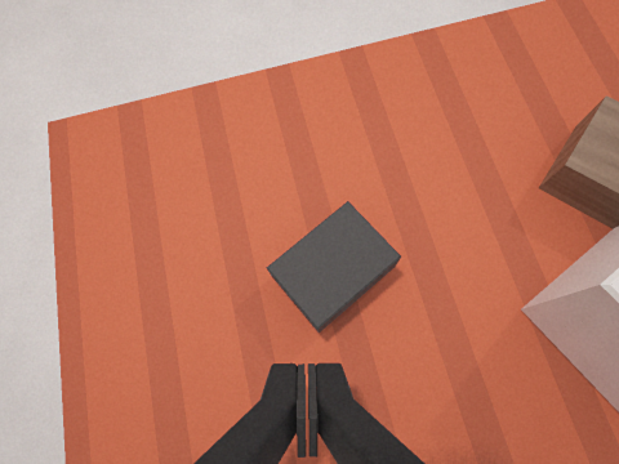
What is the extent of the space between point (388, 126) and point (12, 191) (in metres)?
0.185

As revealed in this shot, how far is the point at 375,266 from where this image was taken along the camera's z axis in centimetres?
16.1

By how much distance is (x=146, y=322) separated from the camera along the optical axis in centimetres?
17.7

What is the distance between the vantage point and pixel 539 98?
0.202 metres

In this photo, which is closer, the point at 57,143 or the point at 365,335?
the point at 365,335

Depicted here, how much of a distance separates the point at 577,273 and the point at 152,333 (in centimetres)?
16.8

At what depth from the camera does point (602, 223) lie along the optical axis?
18.1 centimetres

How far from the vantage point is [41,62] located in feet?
0.736

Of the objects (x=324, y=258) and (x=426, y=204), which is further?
(x=426, y=204)

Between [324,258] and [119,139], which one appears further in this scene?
[119,139]

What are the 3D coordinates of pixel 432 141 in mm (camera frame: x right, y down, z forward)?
(58, -43, 197)

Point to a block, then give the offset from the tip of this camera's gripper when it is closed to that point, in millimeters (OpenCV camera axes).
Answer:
(333,266), offset (10, -35, 27)

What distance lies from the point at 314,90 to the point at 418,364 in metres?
0.137

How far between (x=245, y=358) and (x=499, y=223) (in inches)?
4.87

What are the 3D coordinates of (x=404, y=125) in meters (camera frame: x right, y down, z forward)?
(0.046, -0.051, 0.201)

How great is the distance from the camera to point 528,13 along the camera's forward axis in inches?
8.57

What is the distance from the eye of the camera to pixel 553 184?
0.589ft

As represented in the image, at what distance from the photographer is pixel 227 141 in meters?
0.203
